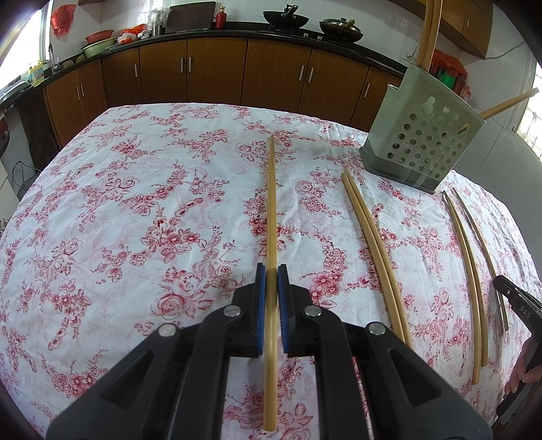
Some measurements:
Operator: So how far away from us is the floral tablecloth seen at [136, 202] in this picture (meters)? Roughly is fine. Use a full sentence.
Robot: The floral tablecloth seen at [136, 202] has a depth from the camera of 0.14 meters.
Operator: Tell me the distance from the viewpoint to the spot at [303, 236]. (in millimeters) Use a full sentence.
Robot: From the lens, the spot at [303, 236] is about 143 millimeters away.
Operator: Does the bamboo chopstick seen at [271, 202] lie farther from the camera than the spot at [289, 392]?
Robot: Yes
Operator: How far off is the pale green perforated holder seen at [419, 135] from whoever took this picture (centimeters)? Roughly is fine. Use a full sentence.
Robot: The pale green perforated holder seen at [419, 135] sits 16 centimeters from the camera.
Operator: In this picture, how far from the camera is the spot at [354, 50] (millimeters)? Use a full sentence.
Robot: The spot at [354, 50] lies at roughly 856 millimeters from the camera.
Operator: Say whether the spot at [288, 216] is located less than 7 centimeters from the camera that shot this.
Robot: No
